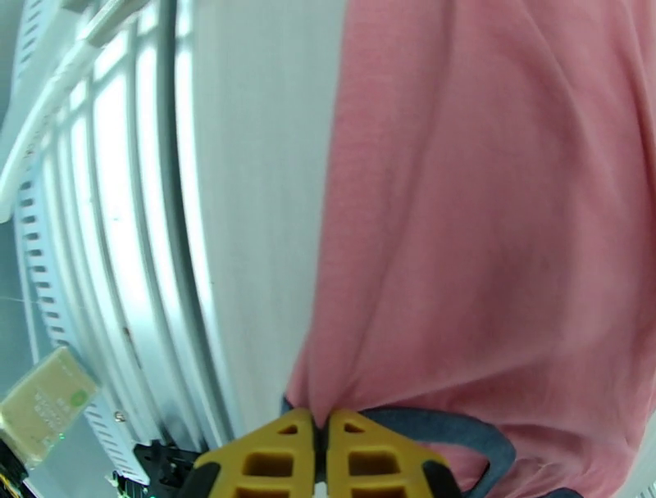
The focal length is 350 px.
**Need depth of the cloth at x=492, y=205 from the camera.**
12.9 cm.

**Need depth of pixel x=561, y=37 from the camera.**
10.3 cm.

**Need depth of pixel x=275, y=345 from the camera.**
16.3 cm.

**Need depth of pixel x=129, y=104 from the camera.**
13.1 cm.

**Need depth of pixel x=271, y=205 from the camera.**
14.2 cm.

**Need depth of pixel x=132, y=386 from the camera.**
18.0 cm.

